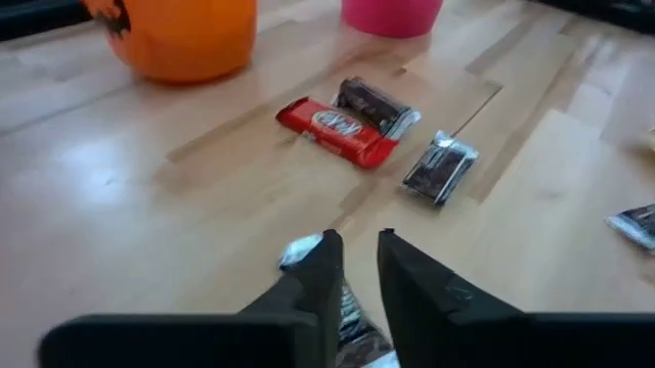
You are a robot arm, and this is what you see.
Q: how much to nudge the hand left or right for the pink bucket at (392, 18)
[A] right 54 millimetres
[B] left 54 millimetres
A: [A]
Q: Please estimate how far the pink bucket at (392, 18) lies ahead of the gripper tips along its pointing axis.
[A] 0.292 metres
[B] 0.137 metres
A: [A]
